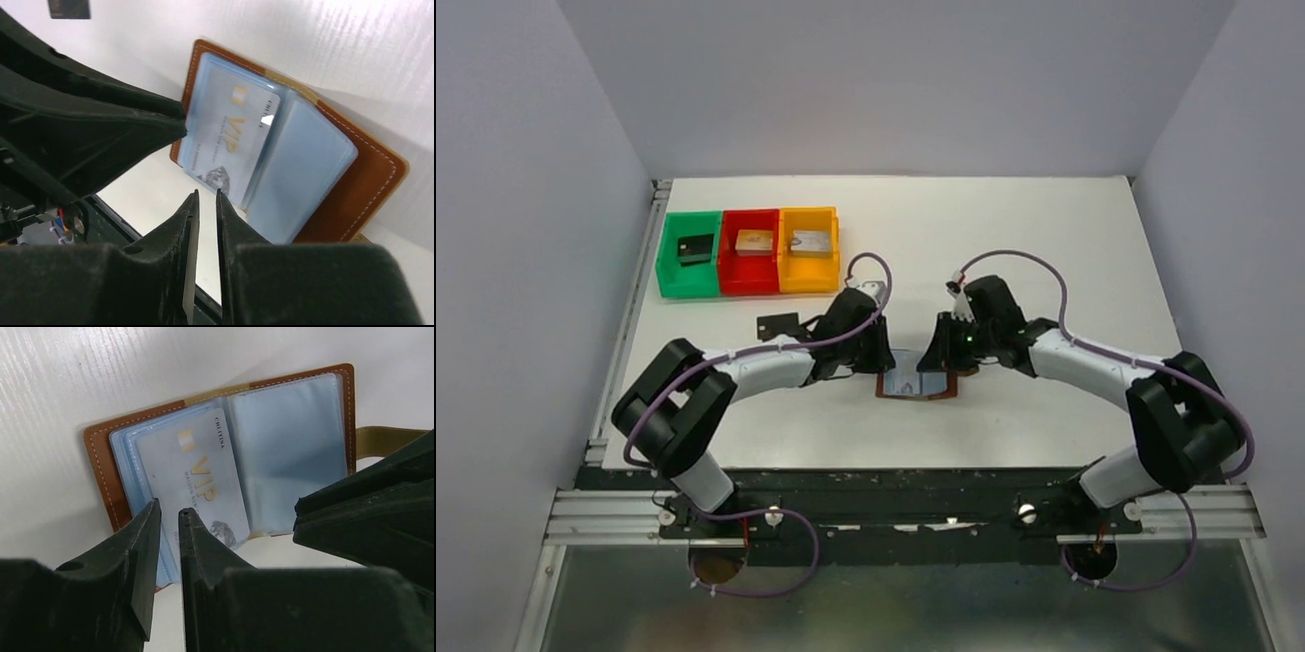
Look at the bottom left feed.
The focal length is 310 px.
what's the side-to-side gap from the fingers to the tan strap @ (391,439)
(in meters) Lining my fingers up with the tan strap @ (391,439) takes a sideways move of 0.13 meters to the right.
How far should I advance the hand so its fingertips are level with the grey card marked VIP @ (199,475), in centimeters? Looking down the gripper's axis, the fingertips are behind the grey card marked VIP @ (199,475) by 3 centimeters.
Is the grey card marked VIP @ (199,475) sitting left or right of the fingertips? The lateral correction needed for the grey card marked VIP @ (199,475) is to the right.
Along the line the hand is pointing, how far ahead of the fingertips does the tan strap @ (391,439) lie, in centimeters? The forward offset of the tan strap @ (391,439) from the gripper's fingertips along the gripper's axis is 6 centimeters.
